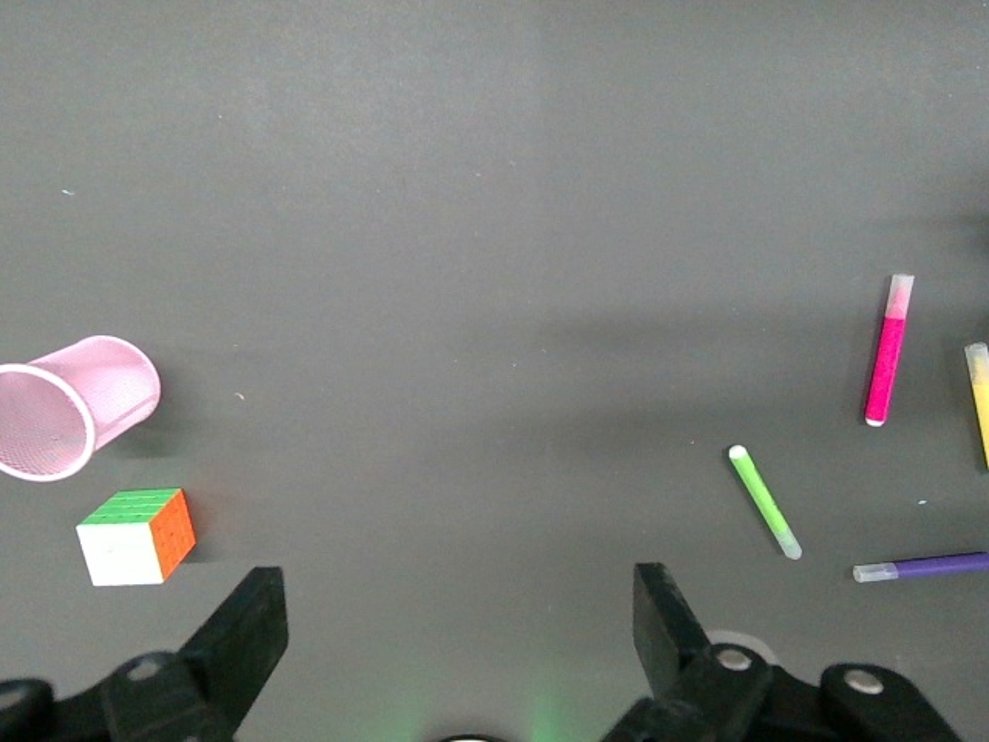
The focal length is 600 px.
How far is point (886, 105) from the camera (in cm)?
45.0
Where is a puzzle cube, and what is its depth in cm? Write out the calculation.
Position in the image: (135, 537)
Endpoints: (133, 490), (137, 583)
Size in pixels = √((137 − 133)² + (583 − 490)²) = 93 px
True size ≈ 8.3 cm
Distance from the camera = focal length × true size / size in pixels = 600 × 8.3 / 93 = 53.5 cm
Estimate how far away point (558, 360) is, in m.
0.510
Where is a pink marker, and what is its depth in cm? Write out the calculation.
Position in the image: (893, 323)
Endpoints: (873, 426), (904, 274)
Size in pixels = √((904 − 873)² + (426 − 274)²) = 155 px
True size ≈ 13.1 cm
Distance from the camera = focal length × true size / size in pixels = 600 × 13.1 / 155 = 50.7 cm
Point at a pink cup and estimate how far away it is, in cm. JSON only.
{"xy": [95, 394], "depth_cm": 43.6}
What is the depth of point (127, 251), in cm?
48.1
